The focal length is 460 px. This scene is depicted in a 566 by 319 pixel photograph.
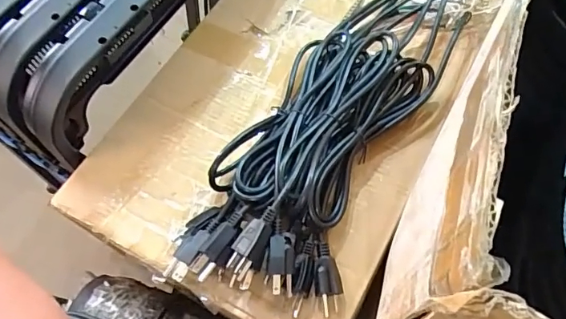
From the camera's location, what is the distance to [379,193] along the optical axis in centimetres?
49.1

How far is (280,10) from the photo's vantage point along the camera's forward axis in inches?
24.45

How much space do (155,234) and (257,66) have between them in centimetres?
24.3

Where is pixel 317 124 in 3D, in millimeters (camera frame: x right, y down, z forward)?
(37, -37, 485)

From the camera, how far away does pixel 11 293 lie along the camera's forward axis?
351 millimetres

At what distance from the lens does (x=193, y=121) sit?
55.4cm

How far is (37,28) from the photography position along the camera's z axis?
1.612 feet

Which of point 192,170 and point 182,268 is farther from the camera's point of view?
point 192,170

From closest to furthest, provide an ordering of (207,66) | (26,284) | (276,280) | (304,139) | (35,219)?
(26,284) → (276,280) → (304,139) → (207,66) → (35,219)

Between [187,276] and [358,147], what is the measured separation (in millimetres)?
219

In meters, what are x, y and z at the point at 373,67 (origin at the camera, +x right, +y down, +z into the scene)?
(0.100, -0.102, 0.505)

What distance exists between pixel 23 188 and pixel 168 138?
538mm

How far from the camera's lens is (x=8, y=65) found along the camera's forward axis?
0.509 metres

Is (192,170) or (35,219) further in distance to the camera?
(35,219)

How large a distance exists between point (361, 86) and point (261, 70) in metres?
0.149

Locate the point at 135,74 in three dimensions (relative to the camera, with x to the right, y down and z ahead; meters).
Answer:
(-0.286, -0.166, 0.900)

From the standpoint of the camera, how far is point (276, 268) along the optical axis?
0.420 m

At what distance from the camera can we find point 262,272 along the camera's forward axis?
1.490 ft

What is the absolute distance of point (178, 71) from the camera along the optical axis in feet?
1.896

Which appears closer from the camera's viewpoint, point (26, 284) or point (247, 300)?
point (26, 284)

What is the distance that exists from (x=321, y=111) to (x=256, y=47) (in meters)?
0.161

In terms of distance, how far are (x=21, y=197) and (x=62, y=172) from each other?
390 mm

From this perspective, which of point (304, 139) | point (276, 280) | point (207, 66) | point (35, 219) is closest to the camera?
point (276, 280)
